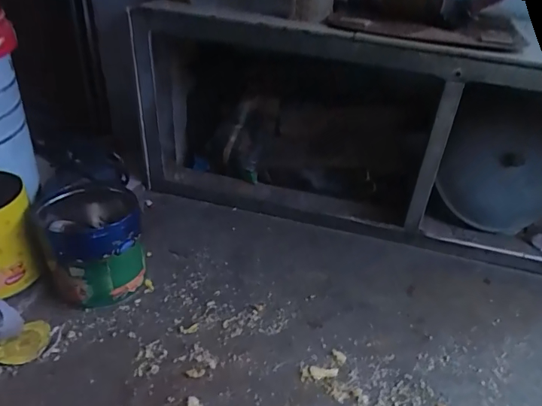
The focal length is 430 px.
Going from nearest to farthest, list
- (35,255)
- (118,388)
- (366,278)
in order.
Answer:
(118,388) → (35,255) → (366,278)

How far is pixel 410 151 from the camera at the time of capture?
0.871 metres

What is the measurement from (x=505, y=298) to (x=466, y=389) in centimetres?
22.1

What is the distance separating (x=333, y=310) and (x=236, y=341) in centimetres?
17.3

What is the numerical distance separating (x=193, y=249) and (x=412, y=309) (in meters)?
0.418

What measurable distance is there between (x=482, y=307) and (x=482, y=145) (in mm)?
303

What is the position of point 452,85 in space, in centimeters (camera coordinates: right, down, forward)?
(31.1, -20.2, 72.3)

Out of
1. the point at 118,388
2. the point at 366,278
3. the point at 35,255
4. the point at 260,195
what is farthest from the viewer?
the point at 260,195

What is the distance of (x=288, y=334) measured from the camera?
68.7cm

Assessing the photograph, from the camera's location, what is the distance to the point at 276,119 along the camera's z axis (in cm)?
95.9

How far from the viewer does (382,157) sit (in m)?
0.936

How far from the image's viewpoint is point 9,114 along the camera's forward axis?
725 mm

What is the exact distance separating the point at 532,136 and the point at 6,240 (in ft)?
3.005

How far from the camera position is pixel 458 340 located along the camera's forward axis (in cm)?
69.0

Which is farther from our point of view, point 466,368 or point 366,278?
point 366,278

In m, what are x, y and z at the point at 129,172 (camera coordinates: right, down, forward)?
(-0.290, -0.063, 0.906)

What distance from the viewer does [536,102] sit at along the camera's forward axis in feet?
3.493

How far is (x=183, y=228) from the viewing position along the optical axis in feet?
2.869

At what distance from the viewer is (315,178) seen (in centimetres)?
99.3

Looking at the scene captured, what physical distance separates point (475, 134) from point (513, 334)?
0.363 metres

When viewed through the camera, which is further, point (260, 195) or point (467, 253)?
point (260, 195)

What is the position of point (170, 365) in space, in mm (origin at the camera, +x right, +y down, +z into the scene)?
(-144, 234, 632)
